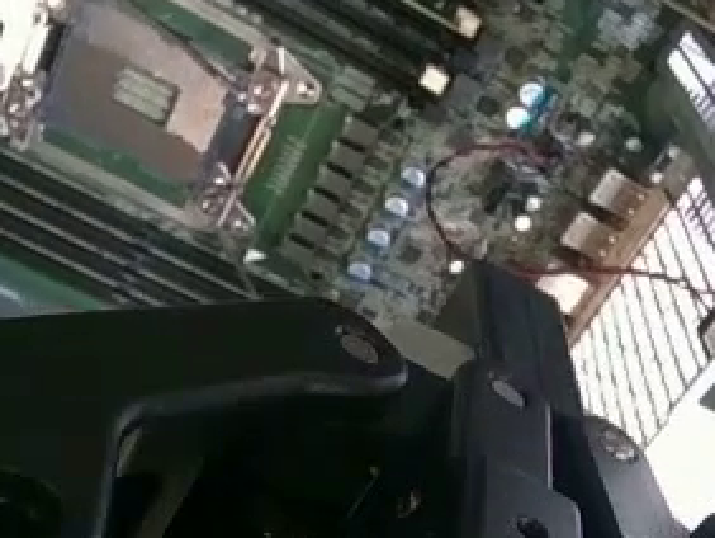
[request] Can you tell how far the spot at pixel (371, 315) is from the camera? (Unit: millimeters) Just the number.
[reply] 380
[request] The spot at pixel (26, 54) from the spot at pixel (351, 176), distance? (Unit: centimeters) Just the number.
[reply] 11.1
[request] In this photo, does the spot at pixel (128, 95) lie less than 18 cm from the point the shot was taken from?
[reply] no
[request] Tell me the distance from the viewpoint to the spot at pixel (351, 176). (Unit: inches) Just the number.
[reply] 13.8
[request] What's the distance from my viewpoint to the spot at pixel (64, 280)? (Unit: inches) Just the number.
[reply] 15.2
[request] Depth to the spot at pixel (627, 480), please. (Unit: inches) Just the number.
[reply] 4.4
